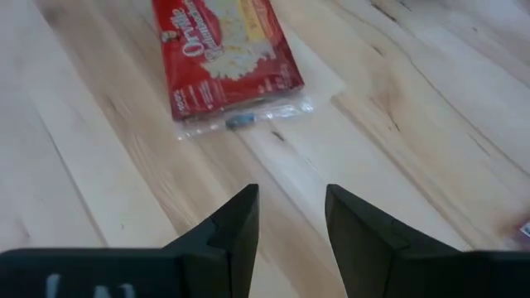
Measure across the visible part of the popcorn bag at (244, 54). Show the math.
True span ≈ 10.1 cm
Endpoints: (165, 69), (288, 47)
Span in the image = sqrt((288 - 165)^2 + (69 - 47)^2) = 125 px
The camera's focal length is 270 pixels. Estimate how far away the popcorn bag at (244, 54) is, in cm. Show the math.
Depth = focal length * true span / span in the image = 270 * 10.1 / 125 = 21.8 cm
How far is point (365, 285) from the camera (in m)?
0.071
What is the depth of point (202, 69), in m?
0.212
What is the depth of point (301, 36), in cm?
23.8
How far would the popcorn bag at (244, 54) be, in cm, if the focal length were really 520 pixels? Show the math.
Depth = focal length * true span / span in the image = 520 * 10.1 / 125 = 42.0 cm
